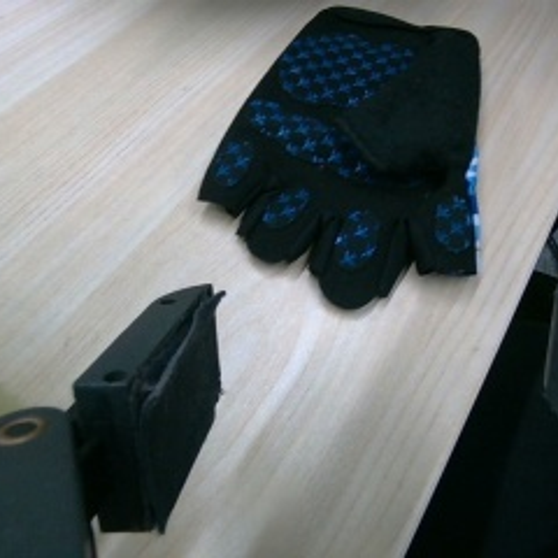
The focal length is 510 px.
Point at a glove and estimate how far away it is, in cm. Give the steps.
Location: (342, 168)
Edges: (215, 156), (475, 159)
Size in pixels = √((475 − 215)² + (159 − 156)²) = 260 px
Physical size ≈ 8.6 cm
Depth = focal length × physical size ÷ size in pixels = 510 × 8.6 ÷ 260 = 16.9 cm
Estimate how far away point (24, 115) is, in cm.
18.3
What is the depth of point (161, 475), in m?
0.07
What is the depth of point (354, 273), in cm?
15.0
